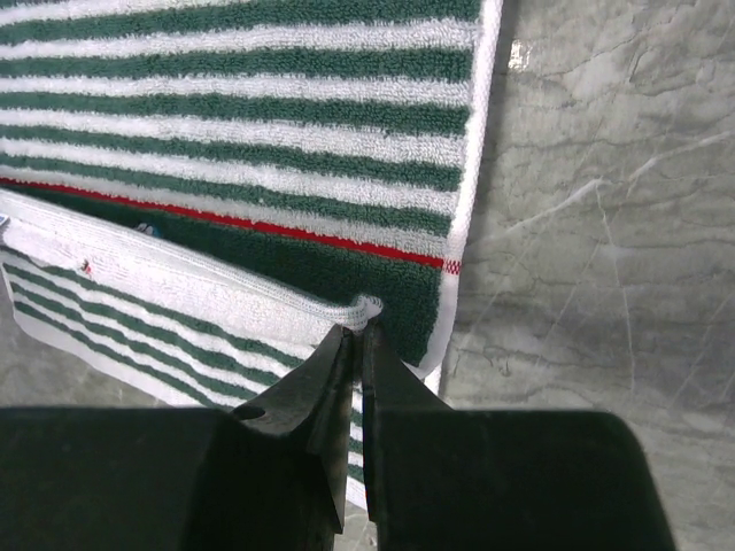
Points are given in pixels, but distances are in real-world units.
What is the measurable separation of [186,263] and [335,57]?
4.34 inches

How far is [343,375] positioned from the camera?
0.10 metres

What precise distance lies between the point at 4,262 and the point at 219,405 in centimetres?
21.9

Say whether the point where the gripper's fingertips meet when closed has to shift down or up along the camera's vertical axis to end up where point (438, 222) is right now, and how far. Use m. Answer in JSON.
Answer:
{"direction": "up", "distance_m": 0.036}

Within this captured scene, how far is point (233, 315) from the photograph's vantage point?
19.8cm

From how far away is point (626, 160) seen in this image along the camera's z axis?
126 millimetres

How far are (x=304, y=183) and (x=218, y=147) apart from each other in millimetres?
45

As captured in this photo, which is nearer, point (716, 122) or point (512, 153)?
point (716, 122)

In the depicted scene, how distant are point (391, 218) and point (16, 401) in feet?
1.54

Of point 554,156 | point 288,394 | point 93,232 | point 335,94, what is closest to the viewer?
point 288,394

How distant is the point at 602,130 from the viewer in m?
0.13

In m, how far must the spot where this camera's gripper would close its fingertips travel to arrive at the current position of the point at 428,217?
0.04

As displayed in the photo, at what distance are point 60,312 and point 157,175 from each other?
0.567 feet

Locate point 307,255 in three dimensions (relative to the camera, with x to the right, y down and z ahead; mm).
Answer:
(-28, -7, 182)

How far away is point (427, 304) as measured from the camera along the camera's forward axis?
0.16 m

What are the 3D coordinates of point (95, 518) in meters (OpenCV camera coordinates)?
(-0.018, 0.016, 0.029)

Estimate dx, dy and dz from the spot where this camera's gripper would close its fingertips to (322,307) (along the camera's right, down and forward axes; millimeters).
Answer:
(-14, -7, 10)

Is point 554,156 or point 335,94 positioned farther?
point 335,94

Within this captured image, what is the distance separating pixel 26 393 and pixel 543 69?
49.6 centimetres

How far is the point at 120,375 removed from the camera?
30.1 cm

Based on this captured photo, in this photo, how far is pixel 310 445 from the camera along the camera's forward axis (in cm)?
5.3

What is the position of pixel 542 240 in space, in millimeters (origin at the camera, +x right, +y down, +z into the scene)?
(53, -10, 144)

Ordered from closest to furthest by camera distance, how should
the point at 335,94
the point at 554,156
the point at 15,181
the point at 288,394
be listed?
the point at 288,394, the point at 554,156, the point at 335,94, the point at 15,181

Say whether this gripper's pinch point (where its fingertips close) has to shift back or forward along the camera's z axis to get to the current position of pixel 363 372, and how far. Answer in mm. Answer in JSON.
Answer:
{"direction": "back", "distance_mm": 52}

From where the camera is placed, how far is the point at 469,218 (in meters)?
0.15

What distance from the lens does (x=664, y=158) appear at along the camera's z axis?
12.2 cm

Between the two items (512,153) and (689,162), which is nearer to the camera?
(689,162)
